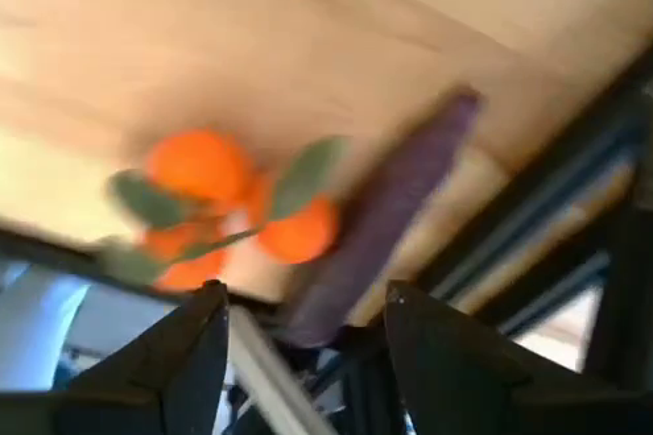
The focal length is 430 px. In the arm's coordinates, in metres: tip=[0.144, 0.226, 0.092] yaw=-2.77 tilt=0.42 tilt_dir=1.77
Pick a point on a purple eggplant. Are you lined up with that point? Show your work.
Purple eggplant: at (380, 227)
Where the gripper would land: (312, 101)
Gap right in the image ~ 0.033 m
Gap up in the image ~ -0.043 m
Image right, in the arm's axes = (cos(yaw), sin(yaw)) = (cos(-2.77), sin(-2.77)) = (-0.932, -0.363)
Image up, in the arm's axes = (-sin(yaw), cos(yaw)) = (0.363, -0.932)
Move = gap right * image right + gap up * image up = 0.033 * (-0.932, -0.363) + (-0.043) * (0.363, -0.932) = (-0.046, 0.028) m
Goal = tip + move = (0.144, 0.226) + (-0.046, 0.028) = (0.098, 0.254) m
Distance to move = sqrt((-0.046)**2 + 0.028**2) = 0.054 m
Lined up (within 0.02 m)? 0.054 >= 0.02, so no
